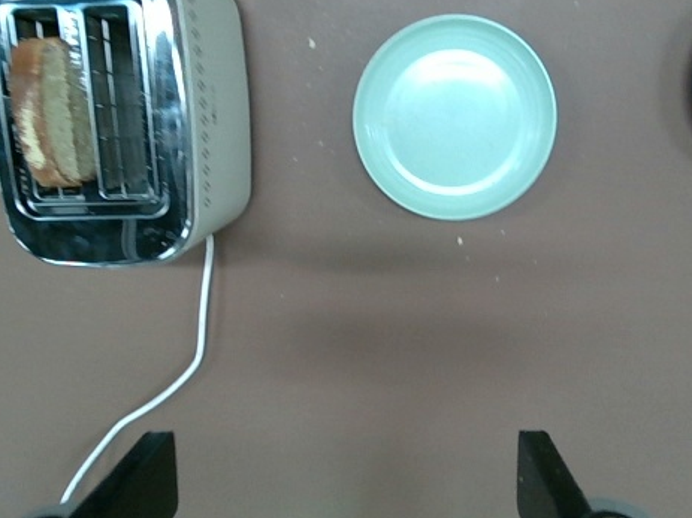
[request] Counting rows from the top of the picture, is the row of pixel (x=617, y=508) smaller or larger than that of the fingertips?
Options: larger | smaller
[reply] larger
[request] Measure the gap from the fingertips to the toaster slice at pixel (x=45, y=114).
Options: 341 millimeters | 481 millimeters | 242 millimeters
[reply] 341 millimeters
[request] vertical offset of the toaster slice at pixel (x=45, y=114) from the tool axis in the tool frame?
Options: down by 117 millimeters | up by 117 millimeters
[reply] up by 117 millimeters
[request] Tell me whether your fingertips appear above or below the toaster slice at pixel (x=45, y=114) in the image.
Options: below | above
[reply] below
